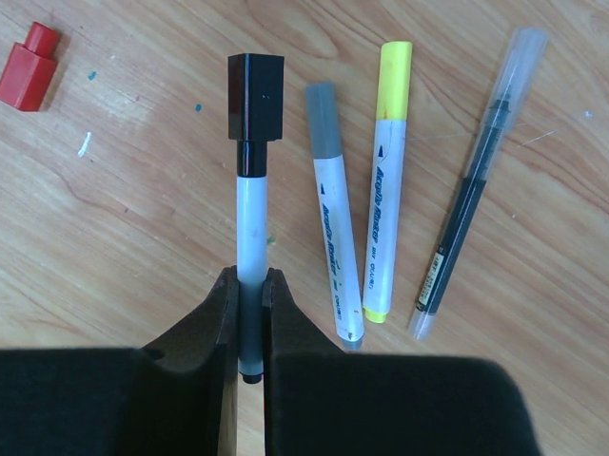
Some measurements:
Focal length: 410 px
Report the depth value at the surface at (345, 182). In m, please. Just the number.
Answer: 0.184
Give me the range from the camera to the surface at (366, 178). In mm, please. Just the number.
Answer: 185
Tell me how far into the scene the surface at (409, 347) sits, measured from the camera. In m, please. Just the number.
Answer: 0.210
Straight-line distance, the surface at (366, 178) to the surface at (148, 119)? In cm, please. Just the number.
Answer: 9.8
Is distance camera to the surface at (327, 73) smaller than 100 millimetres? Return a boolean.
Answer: False
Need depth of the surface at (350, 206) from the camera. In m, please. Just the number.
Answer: 0.188
